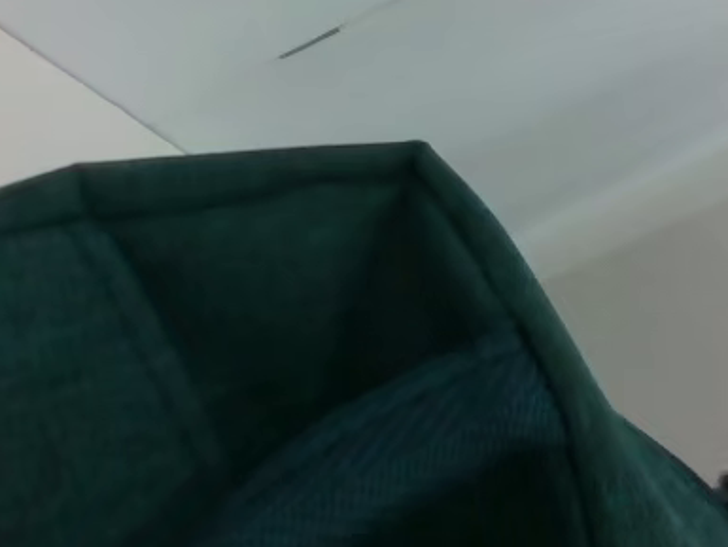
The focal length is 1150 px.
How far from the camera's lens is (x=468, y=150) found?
1.07m

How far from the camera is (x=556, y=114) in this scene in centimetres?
106.8

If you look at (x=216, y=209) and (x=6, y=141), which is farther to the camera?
(x=6, y=141)

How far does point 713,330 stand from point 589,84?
0.85m

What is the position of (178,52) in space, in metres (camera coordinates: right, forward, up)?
(-0.113, 0.697, 0.136)

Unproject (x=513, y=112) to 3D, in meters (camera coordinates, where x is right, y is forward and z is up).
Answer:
(0.133, 1.019, 0.143)

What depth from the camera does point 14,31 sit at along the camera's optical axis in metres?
0.61

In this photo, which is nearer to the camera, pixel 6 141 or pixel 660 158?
pixel 6 141

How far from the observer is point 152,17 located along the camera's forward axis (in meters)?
0.65

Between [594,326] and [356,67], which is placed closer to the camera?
[356,67]

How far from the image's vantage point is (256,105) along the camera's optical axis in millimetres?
811

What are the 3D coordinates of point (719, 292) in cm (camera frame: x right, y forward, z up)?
(53.5, 176.2, -2.7)

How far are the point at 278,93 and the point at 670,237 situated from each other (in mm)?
1103

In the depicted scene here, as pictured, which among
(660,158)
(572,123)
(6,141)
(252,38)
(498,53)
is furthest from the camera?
(660,158)

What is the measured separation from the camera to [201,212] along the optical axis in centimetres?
26.3

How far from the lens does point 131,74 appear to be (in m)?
0.70

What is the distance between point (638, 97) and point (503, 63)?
258 mm

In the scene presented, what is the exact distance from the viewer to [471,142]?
105.6 cm

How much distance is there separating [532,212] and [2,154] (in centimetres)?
91.5

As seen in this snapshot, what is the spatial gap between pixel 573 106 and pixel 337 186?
842 mm

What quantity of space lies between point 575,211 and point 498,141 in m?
0.41

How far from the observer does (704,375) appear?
1.76 m

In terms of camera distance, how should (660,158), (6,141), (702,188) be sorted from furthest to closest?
(702,188)
(660,158)
(6,141)
